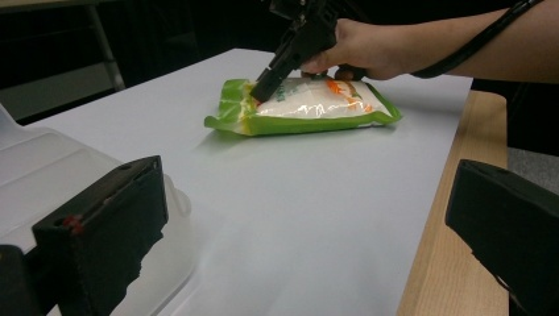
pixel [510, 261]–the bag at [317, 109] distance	0.271 metres.
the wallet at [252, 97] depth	No wallet in view.
